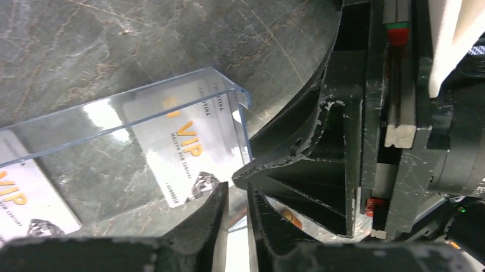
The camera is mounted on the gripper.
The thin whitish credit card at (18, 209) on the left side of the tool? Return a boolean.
true
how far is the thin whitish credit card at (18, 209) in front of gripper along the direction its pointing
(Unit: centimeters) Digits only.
1.3
